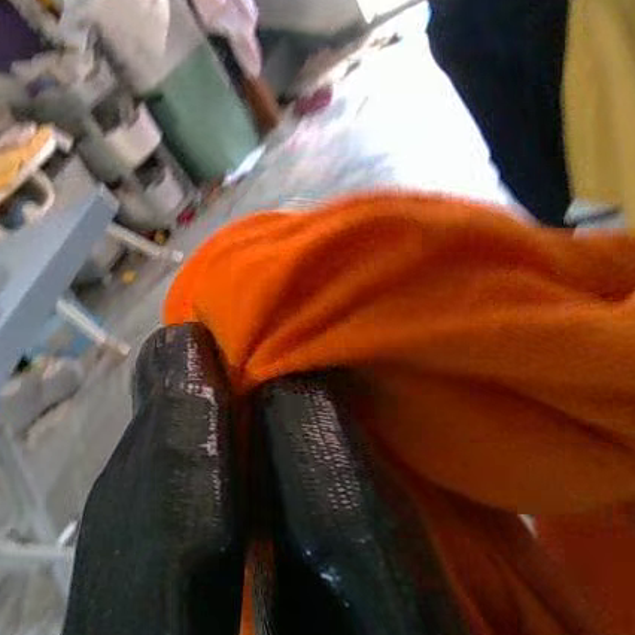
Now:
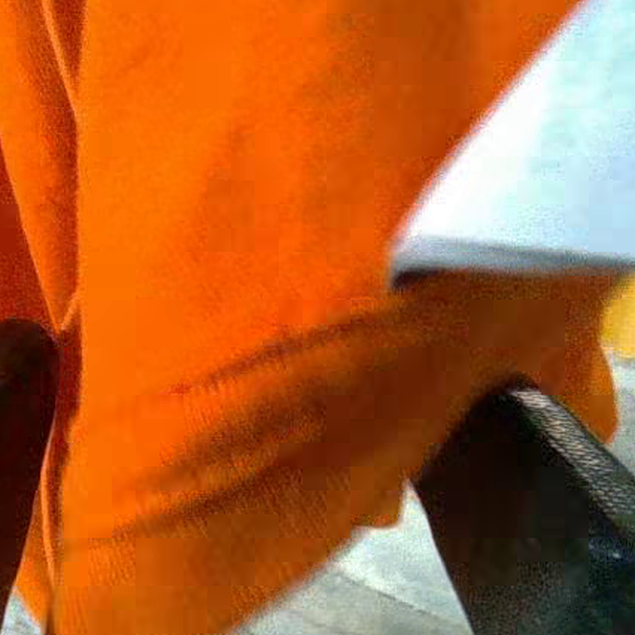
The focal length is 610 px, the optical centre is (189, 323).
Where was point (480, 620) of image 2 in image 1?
on the gripper
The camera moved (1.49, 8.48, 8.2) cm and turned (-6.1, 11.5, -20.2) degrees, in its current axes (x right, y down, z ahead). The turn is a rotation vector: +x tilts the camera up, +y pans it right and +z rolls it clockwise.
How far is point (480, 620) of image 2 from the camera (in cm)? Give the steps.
Same point in image 1: it moves with the camera, so can't triangulate
Depth ≈ 7.5 cm
